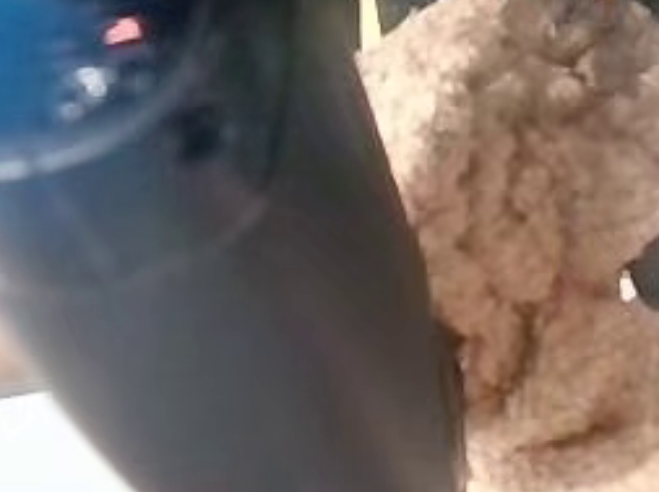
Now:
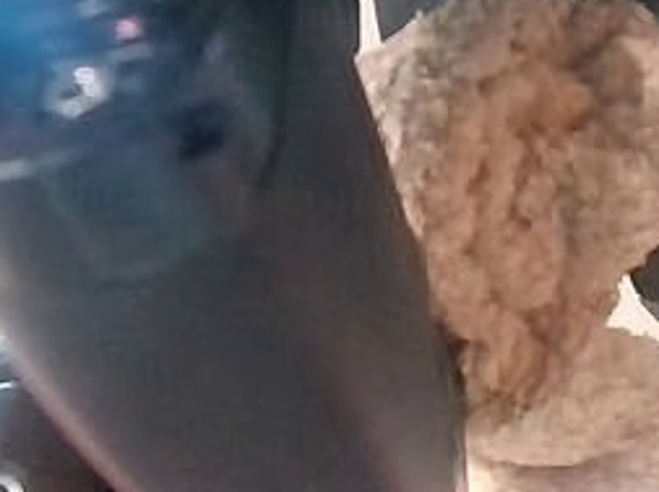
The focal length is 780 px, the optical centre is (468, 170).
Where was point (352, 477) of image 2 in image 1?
on the gripper
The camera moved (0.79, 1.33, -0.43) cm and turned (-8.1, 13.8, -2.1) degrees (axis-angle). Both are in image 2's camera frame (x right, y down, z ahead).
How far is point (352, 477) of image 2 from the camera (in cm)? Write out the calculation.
Same point in image 1: it moves with the camera, so can't triangulate
Depth ≈ 7.9 cm
